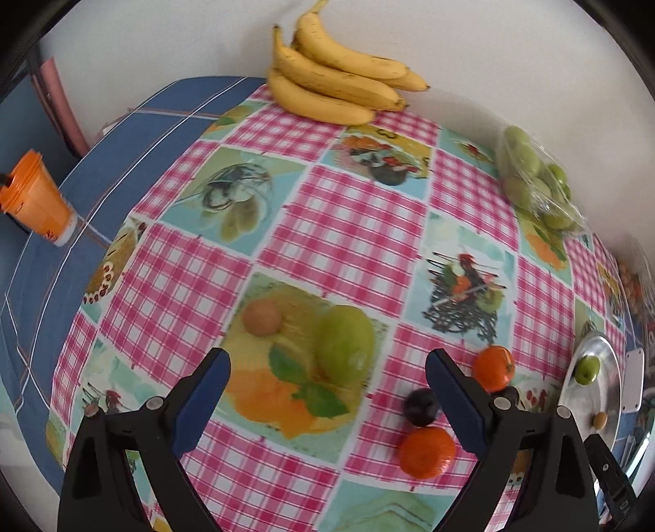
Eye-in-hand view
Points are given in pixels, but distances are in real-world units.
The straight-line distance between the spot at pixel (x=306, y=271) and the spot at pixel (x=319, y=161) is 130 millimeters.
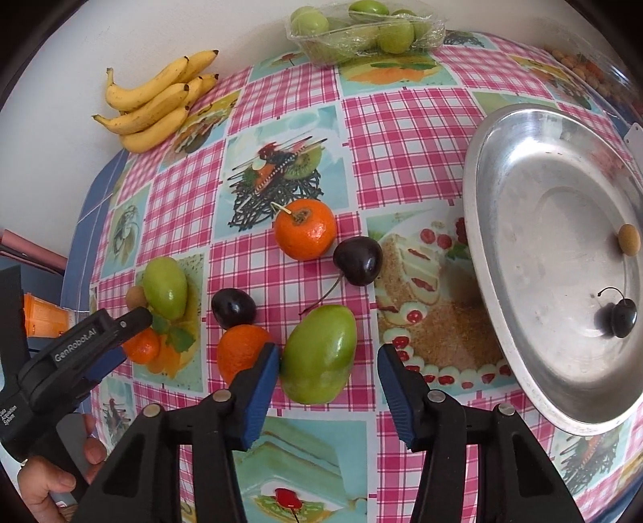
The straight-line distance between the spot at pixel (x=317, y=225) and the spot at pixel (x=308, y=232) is 6 millimeters.
